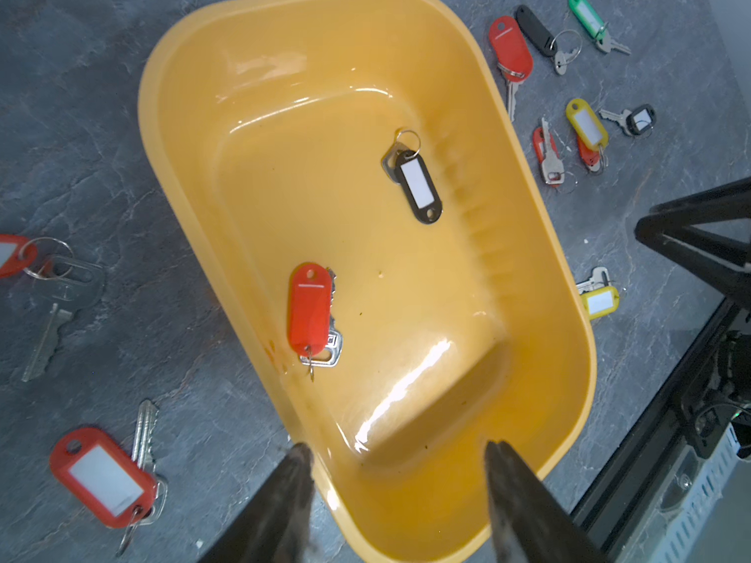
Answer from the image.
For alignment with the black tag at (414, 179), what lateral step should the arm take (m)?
0.010 to the right
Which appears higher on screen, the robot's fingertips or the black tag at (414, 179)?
the black tag at (414, 179)
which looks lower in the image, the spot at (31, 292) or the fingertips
the fingertips
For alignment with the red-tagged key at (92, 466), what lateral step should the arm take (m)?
0.140 to the left
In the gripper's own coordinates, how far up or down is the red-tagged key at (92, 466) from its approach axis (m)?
0.056 down
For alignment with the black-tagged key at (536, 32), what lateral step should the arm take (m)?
0.120 to the right
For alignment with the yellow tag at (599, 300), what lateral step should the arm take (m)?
0.176 to the right
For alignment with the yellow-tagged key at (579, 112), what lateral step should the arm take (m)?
0.161 to the right
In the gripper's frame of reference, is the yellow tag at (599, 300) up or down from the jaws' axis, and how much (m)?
0.069 down
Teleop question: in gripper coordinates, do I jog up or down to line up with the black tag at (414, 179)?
up
